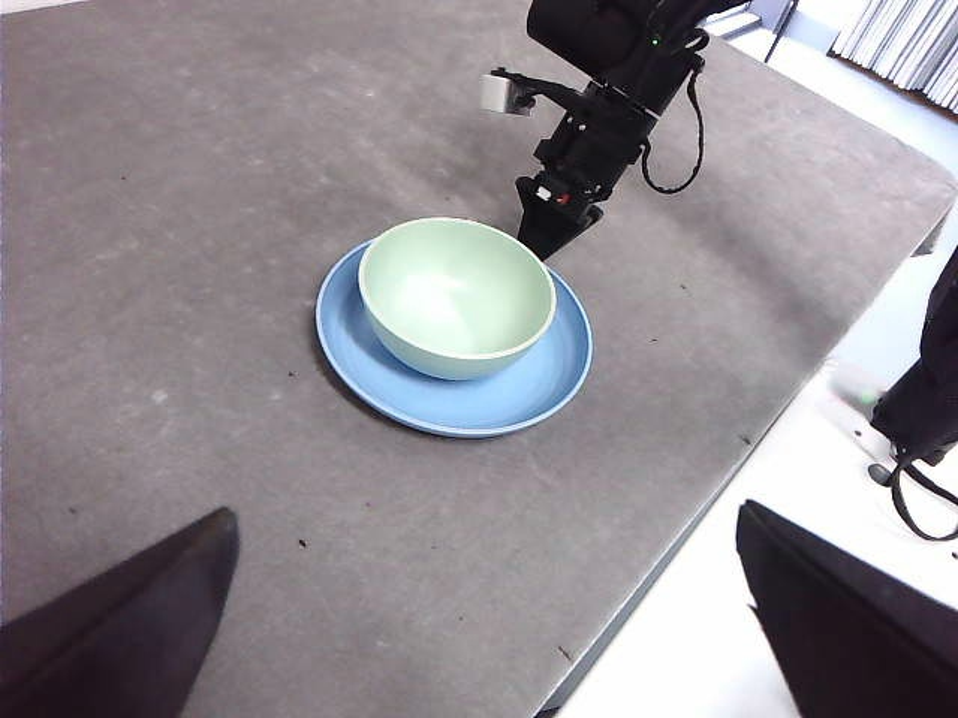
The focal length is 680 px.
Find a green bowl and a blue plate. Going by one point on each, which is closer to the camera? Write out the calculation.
Green bowl: at (457, 295), depth ≈ 52.1 cm
Blue plate: at (503, 403), depth ≈ 47.0 cm
Depths: 47.0 < 52.1
Answer: blue plate
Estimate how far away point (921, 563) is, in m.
0.459
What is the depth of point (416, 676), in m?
0.354
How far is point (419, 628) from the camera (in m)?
0.370
